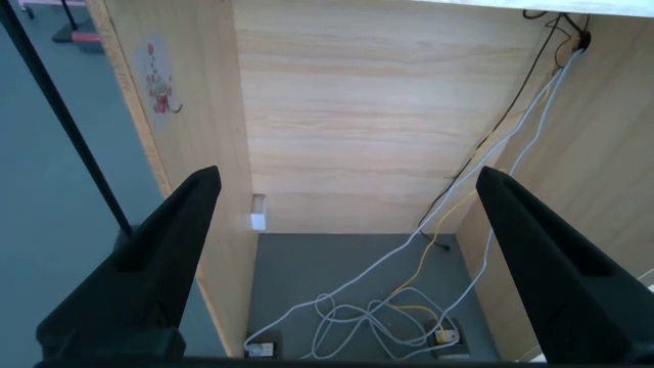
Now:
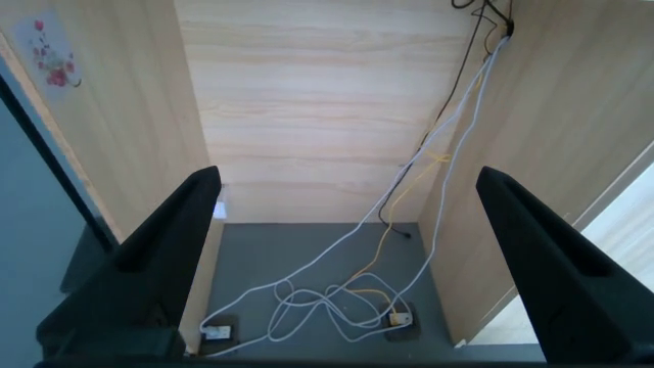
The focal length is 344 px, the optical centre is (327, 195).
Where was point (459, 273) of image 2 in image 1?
[511, 290]
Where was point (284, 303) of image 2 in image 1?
[327, 319]
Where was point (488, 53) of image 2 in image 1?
[559, 66]
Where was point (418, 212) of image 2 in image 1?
[457, 223]
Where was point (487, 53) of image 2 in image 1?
[557, 66]
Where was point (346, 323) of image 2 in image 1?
[392, 341]
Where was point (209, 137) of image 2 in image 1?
[254, 148]
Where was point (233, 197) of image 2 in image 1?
[272, 208]
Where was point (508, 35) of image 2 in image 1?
[582, 47]
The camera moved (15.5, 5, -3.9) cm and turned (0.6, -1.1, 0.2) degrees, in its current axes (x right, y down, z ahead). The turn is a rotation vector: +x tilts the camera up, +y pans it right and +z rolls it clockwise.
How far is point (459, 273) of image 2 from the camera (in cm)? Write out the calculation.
In image 1: (511, 290)
Lens distortion: small
Without the rotation = (511, 290) rotated by (-0.6, 1.1, -0.2) degrees = (520, 294)
Disparity in x = 520 − 459 = 61 px
Pixels from centre = 520 − 327 = 193 px
Depth = (focal length × move right − pixels from centre × move ahead) / disparity = (344 × 15.5 − 193 × (-3.9)) / 61 = (5332 − (-752.7)) / 61 = 6084.7 / 61 = 99.7 cm
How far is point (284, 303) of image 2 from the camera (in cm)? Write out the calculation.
In image 1: (327, 319)
Lens distortion: small
Without the rotation = (327, 319) rotated by (-0.6, 1.1, -0.2) degrees = (334, 323)
Disparity in x = 334 − 284 = 50 px
Pixels from centre = 334 − 327 = 7 px
Depth = (focal length × move right − pixels from centre × move ahead) / disparity = (344 × 15.5 − 7 × (-3.9)) / 50 = (5332 − (-27.3)) / 50 = 5359.3 / 50 = 107.2 cm
